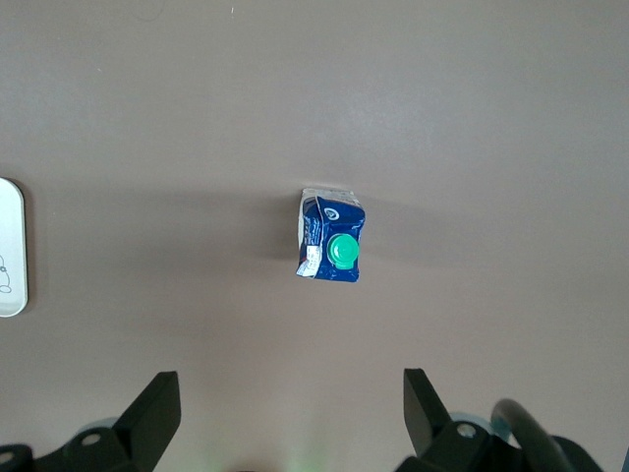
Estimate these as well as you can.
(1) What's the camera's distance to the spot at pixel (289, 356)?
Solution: ~627 millimeters
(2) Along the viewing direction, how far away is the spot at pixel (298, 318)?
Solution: ~613 millimeters
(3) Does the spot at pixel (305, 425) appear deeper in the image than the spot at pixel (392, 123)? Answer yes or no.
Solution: yes
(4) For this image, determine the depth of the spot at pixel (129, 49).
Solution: ~525 millimeters
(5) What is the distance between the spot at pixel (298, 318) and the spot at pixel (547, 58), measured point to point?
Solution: ~531 millimeters
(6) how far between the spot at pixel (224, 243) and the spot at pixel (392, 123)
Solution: ~308 millimeters
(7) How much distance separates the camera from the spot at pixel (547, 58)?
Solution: ~536 millimeters
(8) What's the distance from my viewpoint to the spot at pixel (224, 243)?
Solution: ~585 millimeters
